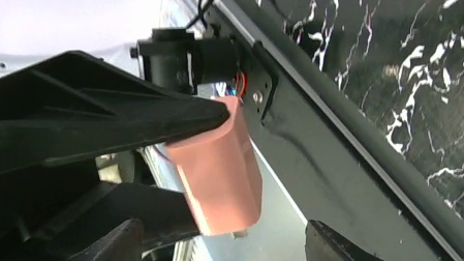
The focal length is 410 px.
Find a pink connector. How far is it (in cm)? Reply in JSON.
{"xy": [216, 165], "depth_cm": 14.9}
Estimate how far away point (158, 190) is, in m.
0.201
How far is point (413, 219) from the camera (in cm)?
36.4
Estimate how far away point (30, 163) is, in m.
0.137
